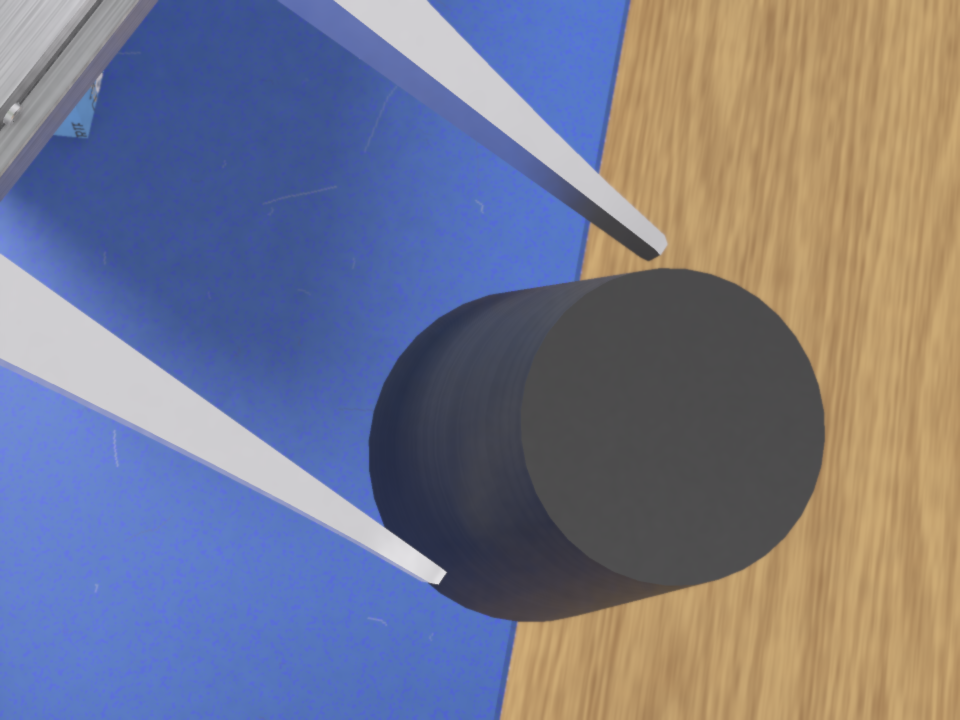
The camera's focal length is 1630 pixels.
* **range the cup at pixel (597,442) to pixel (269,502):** 29.7 cm
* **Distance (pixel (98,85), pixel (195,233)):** 7.6 cm
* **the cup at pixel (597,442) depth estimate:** 29.4 cm
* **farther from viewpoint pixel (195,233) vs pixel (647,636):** pixel (647,636)
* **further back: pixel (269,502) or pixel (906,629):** pixel (906,629)
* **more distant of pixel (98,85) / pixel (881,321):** pixel (881,321)
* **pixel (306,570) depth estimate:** 56.3 cm
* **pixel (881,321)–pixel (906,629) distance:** 32.0 cm
